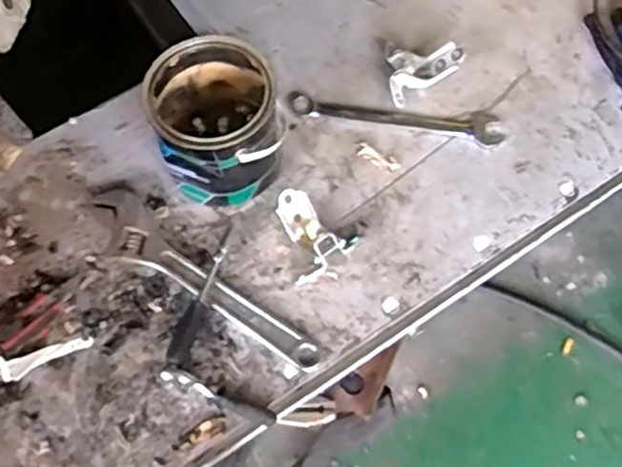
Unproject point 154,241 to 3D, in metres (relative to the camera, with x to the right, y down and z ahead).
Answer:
(-0.205, 0.010, 0.910)

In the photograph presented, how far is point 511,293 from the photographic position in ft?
4.86

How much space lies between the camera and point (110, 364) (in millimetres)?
855

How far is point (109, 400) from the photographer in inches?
32.95

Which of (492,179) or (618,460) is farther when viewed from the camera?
(618,460)

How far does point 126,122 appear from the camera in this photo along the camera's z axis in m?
1.00

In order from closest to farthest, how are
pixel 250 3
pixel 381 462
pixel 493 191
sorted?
pixel 493 191 < pixel 250 3 < pixel 381 462

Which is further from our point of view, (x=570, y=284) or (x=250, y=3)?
(x=570, y=284)

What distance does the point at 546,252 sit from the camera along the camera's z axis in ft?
4.93

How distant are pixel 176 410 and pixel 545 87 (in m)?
0.68

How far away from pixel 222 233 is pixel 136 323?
158 mm

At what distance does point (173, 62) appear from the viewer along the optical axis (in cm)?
86.4

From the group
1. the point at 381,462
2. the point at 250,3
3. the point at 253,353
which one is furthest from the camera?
the point at 381,462

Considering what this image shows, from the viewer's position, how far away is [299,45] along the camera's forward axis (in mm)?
1059

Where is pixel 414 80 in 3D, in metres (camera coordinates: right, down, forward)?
(0.148, -0.218, 1.003)

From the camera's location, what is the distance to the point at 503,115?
3.311ft

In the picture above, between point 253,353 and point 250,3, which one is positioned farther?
point 250,3

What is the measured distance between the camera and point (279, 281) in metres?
0.90

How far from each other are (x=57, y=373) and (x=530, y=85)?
758 millimetres

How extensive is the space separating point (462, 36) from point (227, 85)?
36.3cm

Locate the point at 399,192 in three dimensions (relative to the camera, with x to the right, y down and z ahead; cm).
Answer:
(11.9, -5.6, 95.0)

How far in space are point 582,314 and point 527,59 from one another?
25.31 inches

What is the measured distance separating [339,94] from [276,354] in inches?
15.48
